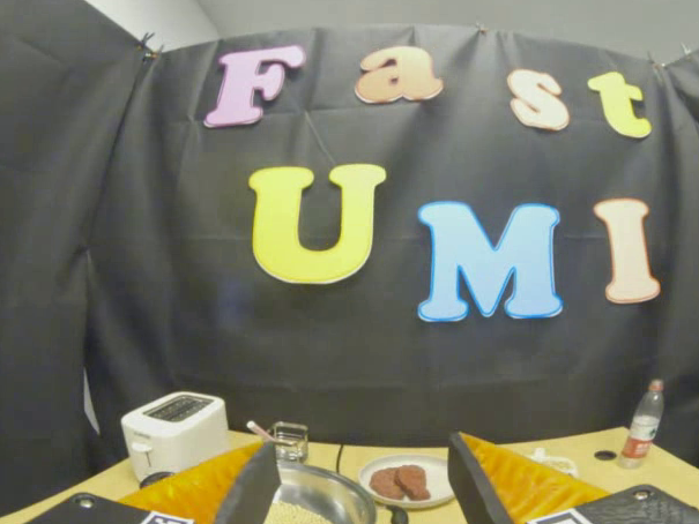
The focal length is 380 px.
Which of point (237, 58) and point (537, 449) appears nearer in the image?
point (537, 449)

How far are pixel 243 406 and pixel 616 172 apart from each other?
51.98 inches

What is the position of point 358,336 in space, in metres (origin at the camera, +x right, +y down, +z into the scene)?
(0.022, 0.209, 0.897)

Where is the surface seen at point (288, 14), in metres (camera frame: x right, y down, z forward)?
(-0.460, -2.006, 2.059)

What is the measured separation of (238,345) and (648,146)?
1447 mm

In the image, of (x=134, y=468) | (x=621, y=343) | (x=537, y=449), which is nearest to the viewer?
(x=134, y=468)

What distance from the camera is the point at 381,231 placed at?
92.1 cm

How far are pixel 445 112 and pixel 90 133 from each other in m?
1.108

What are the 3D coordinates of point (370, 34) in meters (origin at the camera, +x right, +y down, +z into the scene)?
(0.063, -0.893, 1.048)

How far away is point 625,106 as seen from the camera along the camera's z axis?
89.3 centimetres

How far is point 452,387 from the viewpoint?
2.826 ft

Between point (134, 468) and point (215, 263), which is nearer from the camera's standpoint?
point (134, 468)

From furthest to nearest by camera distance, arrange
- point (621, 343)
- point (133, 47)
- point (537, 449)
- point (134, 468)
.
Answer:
point (133, 47) → point (621, 343) → point (537, 449) → point (134, 468)

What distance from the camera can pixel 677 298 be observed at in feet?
2.580

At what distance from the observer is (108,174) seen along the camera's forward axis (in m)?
0.978

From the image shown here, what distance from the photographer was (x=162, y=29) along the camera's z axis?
152.5 centimetres

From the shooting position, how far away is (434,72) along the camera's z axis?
984mm

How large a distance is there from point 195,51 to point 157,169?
575mm

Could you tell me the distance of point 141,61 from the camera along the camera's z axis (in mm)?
1100

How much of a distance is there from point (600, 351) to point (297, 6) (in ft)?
9.213

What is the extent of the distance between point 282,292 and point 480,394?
58.7cm

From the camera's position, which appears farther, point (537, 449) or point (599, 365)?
point (599, 365)

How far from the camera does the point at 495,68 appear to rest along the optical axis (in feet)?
3.173
